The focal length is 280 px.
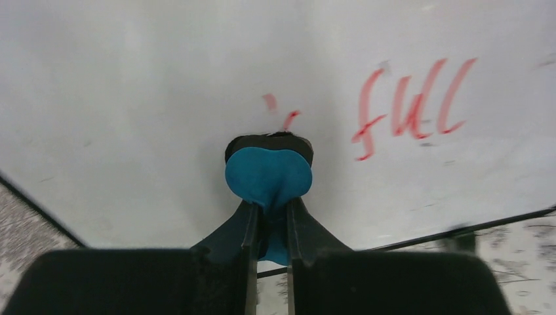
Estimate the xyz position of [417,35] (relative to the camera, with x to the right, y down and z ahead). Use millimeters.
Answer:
(52, -47, 105)

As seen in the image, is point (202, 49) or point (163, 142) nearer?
point (202, 49)

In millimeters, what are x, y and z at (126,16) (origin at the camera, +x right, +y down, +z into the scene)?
(-54, -50, 98)

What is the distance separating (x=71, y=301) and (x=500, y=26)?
143mm

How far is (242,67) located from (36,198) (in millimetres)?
135

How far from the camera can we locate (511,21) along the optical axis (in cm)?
10.3

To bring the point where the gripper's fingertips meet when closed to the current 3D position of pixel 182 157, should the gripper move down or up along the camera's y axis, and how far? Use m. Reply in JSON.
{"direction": "up", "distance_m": 0.021}

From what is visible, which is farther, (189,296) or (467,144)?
(467,144)

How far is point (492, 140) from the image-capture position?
138mm

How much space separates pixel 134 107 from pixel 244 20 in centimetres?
6.0

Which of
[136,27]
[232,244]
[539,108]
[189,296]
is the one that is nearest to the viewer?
[189,296]

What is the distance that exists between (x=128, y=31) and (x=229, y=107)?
4.6 cm

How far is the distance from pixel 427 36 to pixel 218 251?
105mm

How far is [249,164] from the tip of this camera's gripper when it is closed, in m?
0.043

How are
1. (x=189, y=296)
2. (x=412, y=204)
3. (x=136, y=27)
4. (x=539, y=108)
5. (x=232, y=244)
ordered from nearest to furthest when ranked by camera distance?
1. (x=189, y=296)
2. (x=232, y=244)
3. (x=136, y=27)
4. (x=539, y=108)
5. (x=412, y=204)

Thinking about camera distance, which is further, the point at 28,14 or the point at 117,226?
the point at 117,226

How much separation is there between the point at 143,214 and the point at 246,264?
11.3 centimetres

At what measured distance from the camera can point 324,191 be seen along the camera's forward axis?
0.156 metres

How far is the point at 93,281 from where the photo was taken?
0.032 meters

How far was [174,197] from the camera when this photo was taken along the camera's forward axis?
153mm

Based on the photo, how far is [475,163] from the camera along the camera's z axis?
147mm

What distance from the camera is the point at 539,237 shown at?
0.646 feet

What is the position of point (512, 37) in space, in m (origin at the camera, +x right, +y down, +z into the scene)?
(0.089, -0.047, 0.106)

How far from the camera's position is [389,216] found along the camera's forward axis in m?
0.172

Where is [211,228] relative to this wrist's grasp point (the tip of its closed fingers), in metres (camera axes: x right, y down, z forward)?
(-0.038, 0.021, 0.021)

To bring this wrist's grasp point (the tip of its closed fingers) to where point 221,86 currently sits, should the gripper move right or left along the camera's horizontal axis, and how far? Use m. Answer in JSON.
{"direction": "left", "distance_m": 0.021}

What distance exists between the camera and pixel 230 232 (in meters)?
0.090
